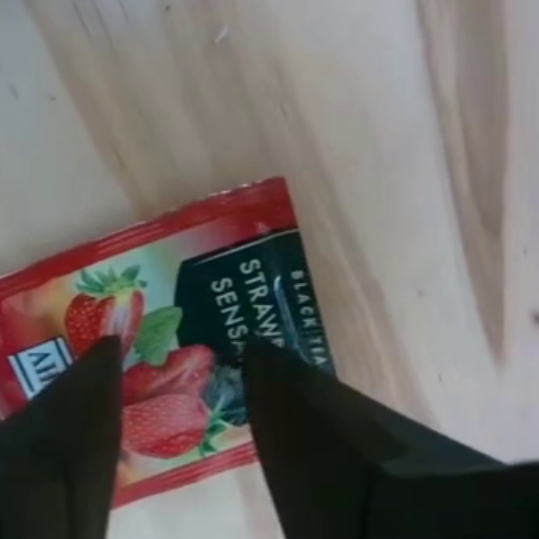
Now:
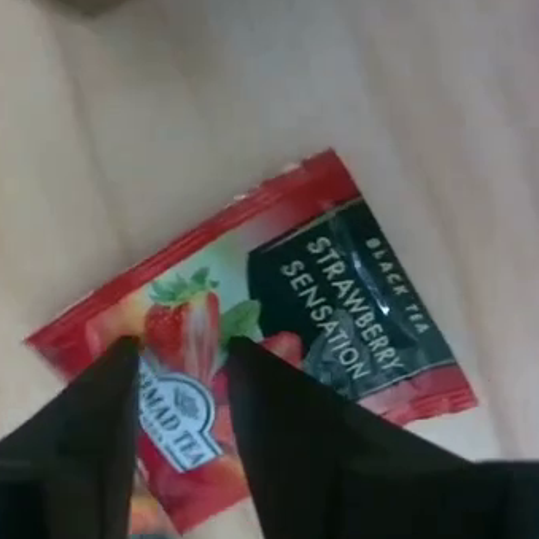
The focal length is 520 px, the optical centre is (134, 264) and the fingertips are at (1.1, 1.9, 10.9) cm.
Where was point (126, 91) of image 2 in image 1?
out of view
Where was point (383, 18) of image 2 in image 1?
[72, 25]
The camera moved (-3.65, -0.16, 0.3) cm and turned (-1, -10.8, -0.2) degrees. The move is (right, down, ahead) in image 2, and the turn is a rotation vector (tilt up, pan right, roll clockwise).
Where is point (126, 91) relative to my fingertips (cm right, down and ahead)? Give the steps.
Same point in image 1: out of view, so can't triangulate
Depth by eye ≈ 9.9 cm
Right of the camera = (x − centre x) × depth ÷ focal length = (126 − 134) × 9.9 ÷ 520 = -0.2 cm
Down from the camera = (y − centre y) × depth ÷ focal length = (91 − 264) × 9.9 ÷ 520 = -3.3 cm
From the fingertips = (right, down, depth) − fingertips = (-0.2, -3.3, 9.9) − (1.1, 1.9, 10.9) = (-1.3, -5.2, -1.0) cm
Between the fingers? no
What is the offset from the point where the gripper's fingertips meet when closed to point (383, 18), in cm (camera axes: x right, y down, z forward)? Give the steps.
Same point in image 1: (72, 25)
Lens distortion: small
With the camera's turn undone = (72, 25) rotated by (1, 10.8, 0.2) degrees = (171, 15)
Shift in x = 171 − 383 = -212 px
Pixels from centre = 171 − 134 = 37 px
Depth = (focal length × move right − pixels from centre × move ahead) ÷ shift = (520 × (-3.65) − 37 × 0.3) ÷ (-212) = (-1898 − 11.1) ÷ (-212) = -1909.1 ÷ (-212) = 9.0 cm
Right of the camera = (x − centre x) × depth ÷ focal length = (383 − 134) × 9.0 ÷ 520 = 4.3 cm
Down from the camera = (y − centre y) × depth ÷ focal length = (18 − 264) × 9.0 ÷ 520 = -4.3 cm
From the fingertips = (right, down, depth) − fingertips = (4.3, -4.3, 9.0) − (1.1, 1.9, 10.9) = (3.2, -6.2, -1.9) cm
Between the fingers? no
